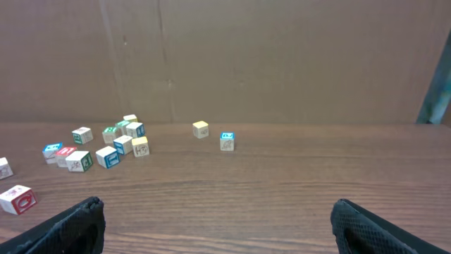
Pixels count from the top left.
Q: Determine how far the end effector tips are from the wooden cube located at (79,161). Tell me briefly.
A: Something like 44.0cm.
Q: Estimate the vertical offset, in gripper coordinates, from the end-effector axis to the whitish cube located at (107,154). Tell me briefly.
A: Move the gripper 16.8cm down.
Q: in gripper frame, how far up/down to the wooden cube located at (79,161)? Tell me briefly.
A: You'd move 17.1cm down.
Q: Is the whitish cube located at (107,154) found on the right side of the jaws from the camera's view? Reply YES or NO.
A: NO.
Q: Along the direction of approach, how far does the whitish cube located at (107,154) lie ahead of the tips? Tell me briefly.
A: 31.4cm along the approach axis.
